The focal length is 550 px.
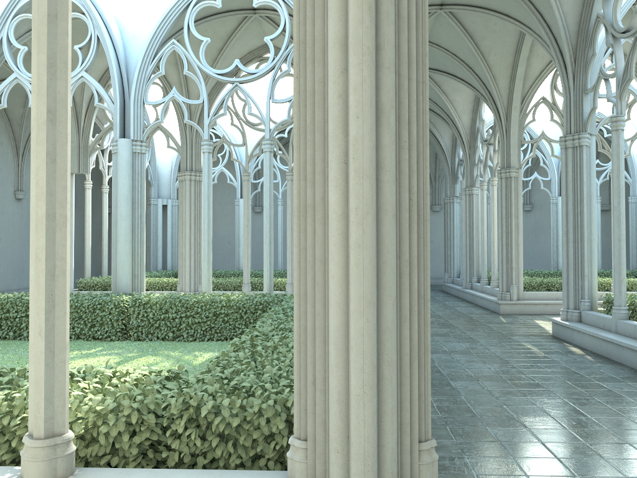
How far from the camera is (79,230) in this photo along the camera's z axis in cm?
2610

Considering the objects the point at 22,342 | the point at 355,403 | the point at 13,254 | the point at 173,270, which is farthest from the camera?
the point at 173,270

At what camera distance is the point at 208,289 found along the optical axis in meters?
11.4

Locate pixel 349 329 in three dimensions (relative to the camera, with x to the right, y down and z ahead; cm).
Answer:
(15, 43, 264)

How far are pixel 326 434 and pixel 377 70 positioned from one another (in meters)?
1.79

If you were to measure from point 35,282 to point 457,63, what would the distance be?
15.1 m

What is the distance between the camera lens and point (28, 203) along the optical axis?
2184 centimetres

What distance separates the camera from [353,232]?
8.45ft

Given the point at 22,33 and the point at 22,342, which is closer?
the point at 22,342

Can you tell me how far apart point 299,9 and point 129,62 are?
10151 millimetres

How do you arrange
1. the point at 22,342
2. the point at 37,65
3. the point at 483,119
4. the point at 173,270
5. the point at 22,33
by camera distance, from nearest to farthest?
the point at 37,65, the point at 22,342, the point at 22,33, the point at 483,119, the point at 173,270

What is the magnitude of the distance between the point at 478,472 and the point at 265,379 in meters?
2.04

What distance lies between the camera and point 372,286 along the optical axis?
2566mm

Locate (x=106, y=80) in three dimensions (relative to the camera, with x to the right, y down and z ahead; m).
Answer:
(-6.27, -4.69, 16.33)

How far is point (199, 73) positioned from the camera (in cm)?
1143

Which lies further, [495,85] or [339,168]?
[495,85]

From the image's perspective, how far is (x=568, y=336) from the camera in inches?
419

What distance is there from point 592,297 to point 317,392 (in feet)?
32.3

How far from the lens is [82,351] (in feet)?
30.5

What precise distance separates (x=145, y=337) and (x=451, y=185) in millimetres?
16529

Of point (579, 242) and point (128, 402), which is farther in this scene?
point (579, 242)

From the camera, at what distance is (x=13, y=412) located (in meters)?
3.28

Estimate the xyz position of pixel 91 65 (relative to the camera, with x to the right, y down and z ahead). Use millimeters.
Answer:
(-4790, -3663, 11623)
